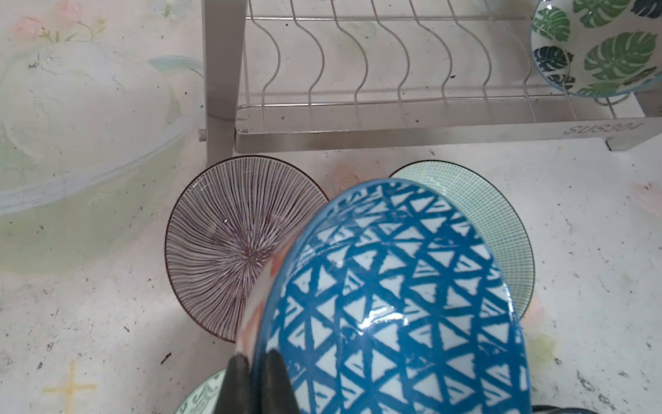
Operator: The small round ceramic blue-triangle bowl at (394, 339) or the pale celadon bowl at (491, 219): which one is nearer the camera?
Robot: the small round ceramic blue-triangle bowl
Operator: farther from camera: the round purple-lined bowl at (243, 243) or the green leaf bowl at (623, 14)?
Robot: the green leaf bowl
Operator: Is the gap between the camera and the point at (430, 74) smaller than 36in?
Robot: yes
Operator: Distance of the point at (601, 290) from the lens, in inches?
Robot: about 14.9in
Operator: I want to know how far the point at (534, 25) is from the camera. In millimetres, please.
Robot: about 392mm
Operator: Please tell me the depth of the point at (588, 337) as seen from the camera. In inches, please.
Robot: about 14.2in
